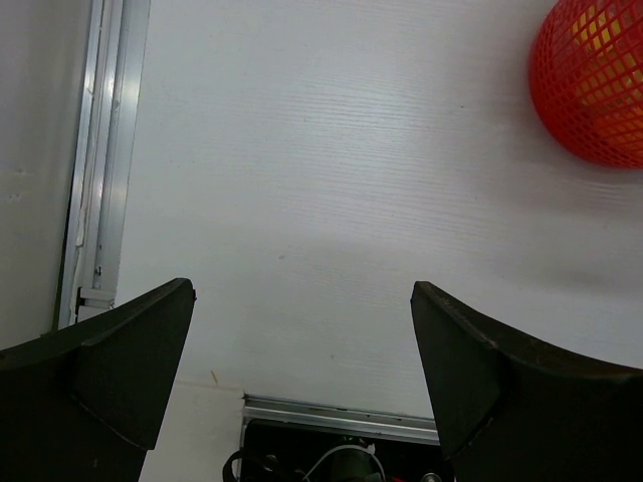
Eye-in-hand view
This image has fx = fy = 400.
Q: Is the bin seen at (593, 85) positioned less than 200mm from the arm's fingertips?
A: No
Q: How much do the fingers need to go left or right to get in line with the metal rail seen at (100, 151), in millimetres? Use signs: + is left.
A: +210
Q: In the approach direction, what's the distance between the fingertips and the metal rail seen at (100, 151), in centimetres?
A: 23.9
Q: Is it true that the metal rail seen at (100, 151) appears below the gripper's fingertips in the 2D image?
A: No
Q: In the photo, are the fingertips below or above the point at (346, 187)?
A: Below
